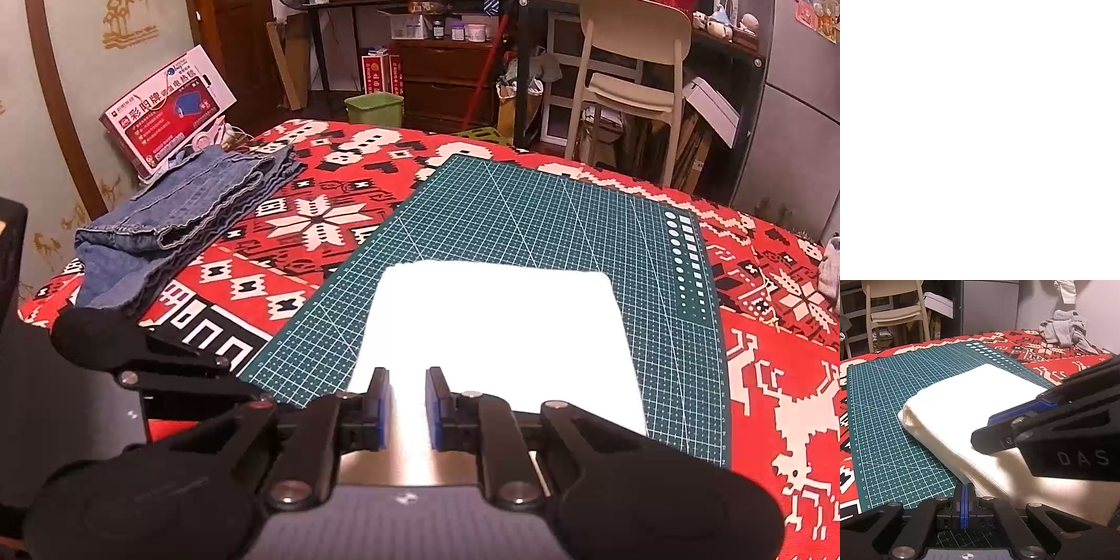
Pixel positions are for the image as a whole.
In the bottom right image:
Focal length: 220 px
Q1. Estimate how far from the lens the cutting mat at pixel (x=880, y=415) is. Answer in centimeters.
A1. Looks like 25.0 cm.

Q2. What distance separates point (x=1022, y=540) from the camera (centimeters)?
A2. Around 6.5 cm.

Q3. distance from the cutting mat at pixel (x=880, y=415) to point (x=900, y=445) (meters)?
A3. It's about 0.065 m.

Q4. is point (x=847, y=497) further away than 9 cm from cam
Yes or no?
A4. Yes.

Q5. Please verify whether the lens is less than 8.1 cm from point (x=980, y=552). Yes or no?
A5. Yes.

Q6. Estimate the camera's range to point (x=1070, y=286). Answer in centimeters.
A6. That's 114.8 cm.

